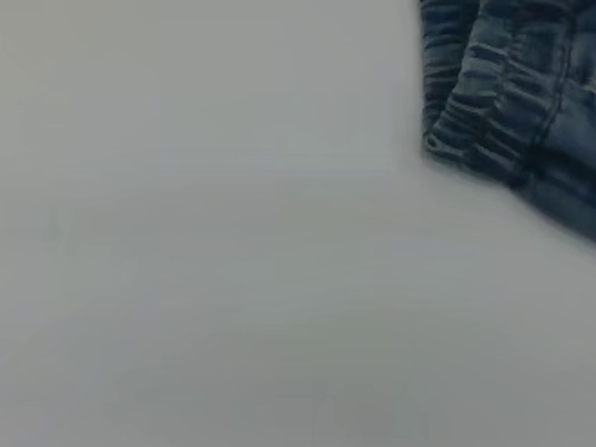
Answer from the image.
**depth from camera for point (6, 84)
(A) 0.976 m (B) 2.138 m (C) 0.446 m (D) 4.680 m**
(C)

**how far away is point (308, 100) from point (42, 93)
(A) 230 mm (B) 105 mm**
(B)

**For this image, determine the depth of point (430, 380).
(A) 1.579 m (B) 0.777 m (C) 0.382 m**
(C)

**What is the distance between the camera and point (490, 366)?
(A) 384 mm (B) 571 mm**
(A)

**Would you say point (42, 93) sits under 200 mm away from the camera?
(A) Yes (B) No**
(B)

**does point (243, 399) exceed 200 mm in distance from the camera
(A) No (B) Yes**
(B)

